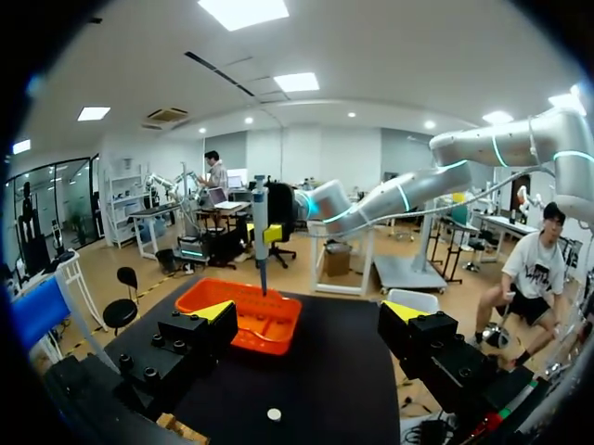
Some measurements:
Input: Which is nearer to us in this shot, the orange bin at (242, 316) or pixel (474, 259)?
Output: orange bin at (242, 316)
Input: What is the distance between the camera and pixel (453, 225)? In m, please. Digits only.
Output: 1.792
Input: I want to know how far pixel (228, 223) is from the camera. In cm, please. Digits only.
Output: 278.2
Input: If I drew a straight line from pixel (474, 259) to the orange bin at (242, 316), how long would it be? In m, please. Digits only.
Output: 3.460
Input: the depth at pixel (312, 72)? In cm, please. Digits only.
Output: 202.6
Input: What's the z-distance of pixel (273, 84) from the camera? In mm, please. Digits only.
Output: 2421
